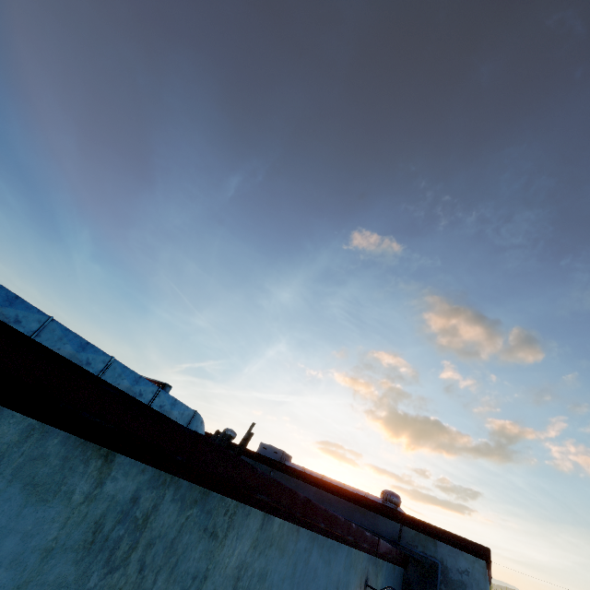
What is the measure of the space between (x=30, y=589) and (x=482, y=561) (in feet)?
28.6

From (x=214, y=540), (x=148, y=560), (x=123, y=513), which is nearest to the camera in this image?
(x=123, y=513)

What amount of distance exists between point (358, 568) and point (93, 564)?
15.2 ft

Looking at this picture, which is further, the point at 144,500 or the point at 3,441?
the point at 144,500

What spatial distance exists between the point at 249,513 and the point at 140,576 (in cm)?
96

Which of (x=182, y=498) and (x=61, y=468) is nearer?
(x=61, y=468)

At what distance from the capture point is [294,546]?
3.11m

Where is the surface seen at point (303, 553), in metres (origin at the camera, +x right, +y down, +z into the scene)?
(0.10, 2.86, 3.26)

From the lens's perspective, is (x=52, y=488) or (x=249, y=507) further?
(x=249, y=507)

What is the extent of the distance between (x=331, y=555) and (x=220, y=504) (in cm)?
257

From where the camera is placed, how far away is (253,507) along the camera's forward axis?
2482mm

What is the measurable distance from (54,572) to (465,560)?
8.59 metres

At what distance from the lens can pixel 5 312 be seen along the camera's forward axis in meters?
3.50

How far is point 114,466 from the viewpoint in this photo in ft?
5.34

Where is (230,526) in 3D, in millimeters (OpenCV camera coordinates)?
(-516, 1841, 2342)

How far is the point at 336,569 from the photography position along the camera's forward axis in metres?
3.94

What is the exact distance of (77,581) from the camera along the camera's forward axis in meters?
1.49

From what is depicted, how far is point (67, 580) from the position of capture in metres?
1.45

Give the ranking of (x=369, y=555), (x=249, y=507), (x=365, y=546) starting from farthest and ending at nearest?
(x=369, y=555) → (x=365, y=546) → (x=249, y=507)

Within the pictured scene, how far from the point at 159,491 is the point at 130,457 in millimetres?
394

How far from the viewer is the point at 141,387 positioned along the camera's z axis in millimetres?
4844

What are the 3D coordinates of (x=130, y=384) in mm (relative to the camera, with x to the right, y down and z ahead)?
(-2619, 1431, 4695)

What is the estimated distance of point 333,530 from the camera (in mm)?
3666
